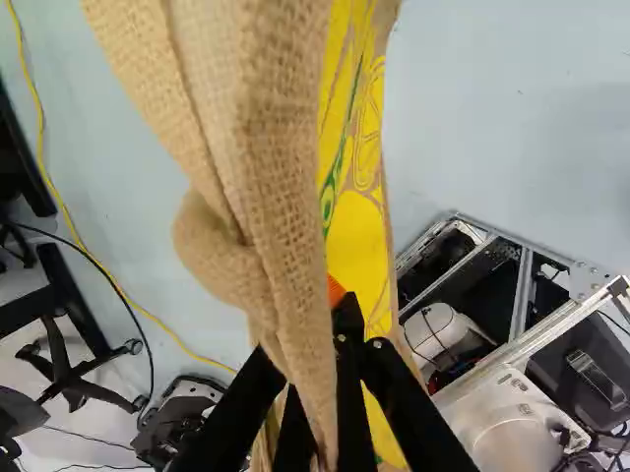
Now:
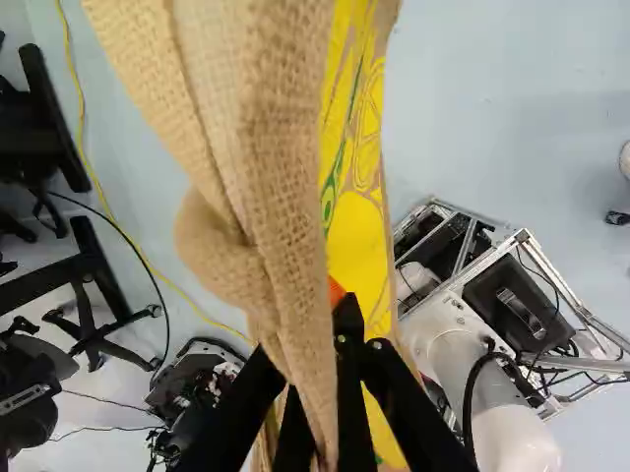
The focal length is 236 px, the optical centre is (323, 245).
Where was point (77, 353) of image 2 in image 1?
[50, 396]
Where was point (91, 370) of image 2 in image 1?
[71, 410]
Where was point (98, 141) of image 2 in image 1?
[61, 158]
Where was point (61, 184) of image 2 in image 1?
[23, 210]
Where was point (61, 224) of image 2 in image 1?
[28, 253]
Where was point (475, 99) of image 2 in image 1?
[505, 91]
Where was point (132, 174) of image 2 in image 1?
[100, 194]
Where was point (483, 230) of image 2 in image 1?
[544, 266]
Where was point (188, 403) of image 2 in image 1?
[175, 450]
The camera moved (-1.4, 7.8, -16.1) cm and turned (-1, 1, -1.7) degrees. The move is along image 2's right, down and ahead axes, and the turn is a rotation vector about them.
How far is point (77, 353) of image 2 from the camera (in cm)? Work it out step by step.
In image 1: (50, 396)
Lens distortion: too large to triangulate
Depth ≈ 105.4 cm
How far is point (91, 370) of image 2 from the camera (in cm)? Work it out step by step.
In image 1: (71, 410)
Lens distortion: too large to triangulate
Depth ≈ 125.7 cm
